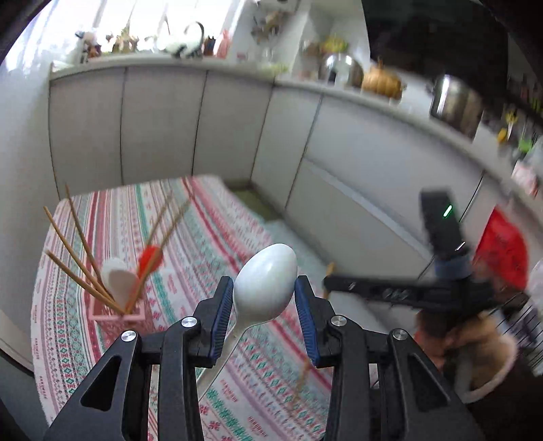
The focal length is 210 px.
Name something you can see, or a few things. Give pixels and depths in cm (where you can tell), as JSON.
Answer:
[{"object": "red bag", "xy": [502, 251]}, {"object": "round steel bowl", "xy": [339, 70], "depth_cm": 96.5}, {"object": "steel pot", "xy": [455, 102]}]

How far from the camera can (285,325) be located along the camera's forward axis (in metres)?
0.348

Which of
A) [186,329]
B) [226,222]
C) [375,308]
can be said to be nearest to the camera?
[186,329]

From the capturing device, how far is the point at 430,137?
0.469 metres

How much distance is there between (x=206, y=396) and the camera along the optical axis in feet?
0.706

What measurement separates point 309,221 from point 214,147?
0.658 meters

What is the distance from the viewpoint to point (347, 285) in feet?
0.637

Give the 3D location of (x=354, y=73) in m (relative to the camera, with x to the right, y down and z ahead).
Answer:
(0.549, -0.955, 0.926)

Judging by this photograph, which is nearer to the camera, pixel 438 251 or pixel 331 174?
pixel 438 251

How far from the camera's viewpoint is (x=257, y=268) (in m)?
0.121

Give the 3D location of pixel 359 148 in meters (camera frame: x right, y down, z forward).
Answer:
(0.365, -0.314, 0.711)

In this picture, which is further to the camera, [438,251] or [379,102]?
[379,102]

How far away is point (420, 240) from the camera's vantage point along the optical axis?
0.575m

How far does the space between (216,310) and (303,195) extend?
0.974 m

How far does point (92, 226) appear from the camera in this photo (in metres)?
0.395

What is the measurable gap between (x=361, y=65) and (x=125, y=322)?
1547mm

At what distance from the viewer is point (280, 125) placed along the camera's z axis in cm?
103.7

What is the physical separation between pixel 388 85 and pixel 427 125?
43.3 centimetres
